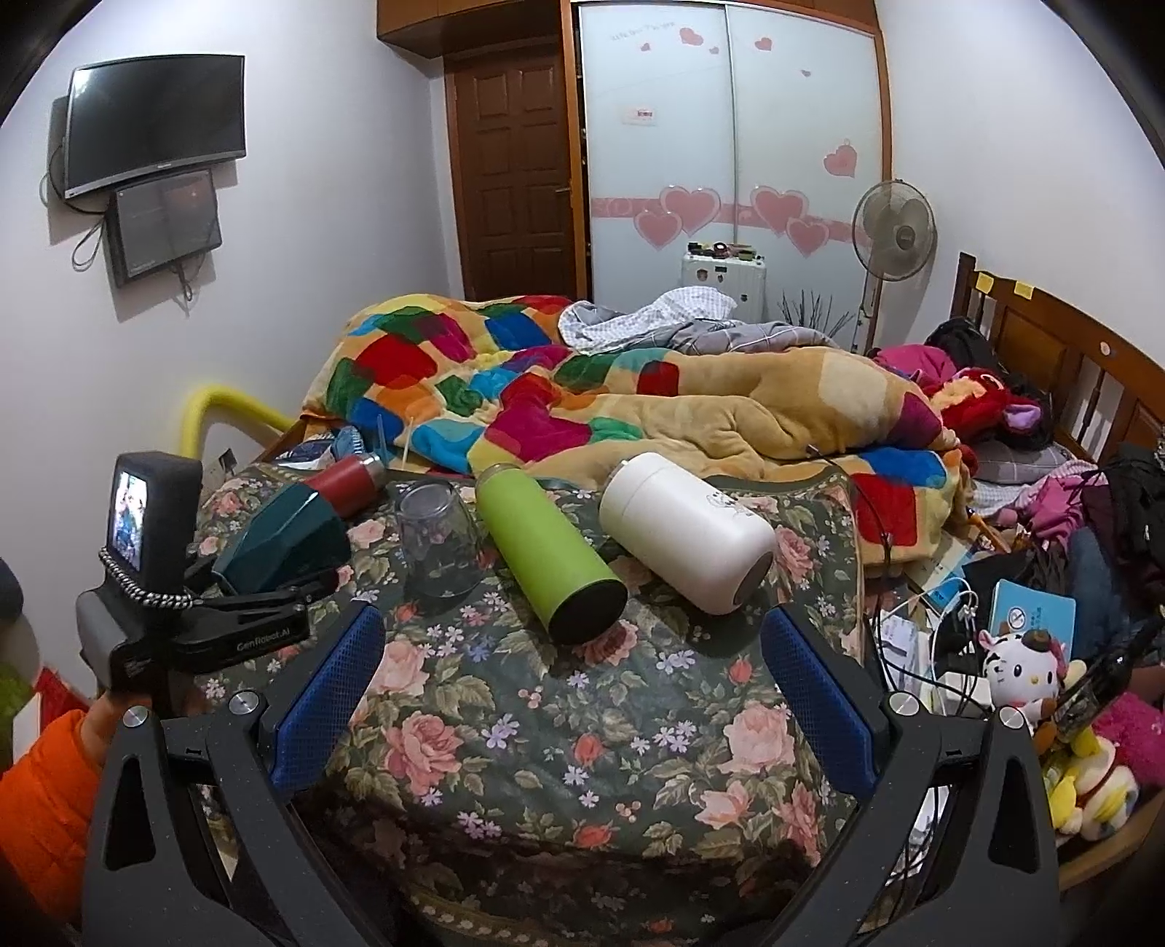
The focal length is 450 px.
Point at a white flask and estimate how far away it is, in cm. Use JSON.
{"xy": [710, 547], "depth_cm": 30.3}
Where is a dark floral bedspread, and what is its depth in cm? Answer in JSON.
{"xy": [633, 787], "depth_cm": 23.8}
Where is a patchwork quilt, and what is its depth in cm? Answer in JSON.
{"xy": [471, 386], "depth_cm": 94.0}
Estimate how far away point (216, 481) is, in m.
1.191
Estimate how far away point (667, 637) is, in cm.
32.9
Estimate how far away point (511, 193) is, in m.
2.407
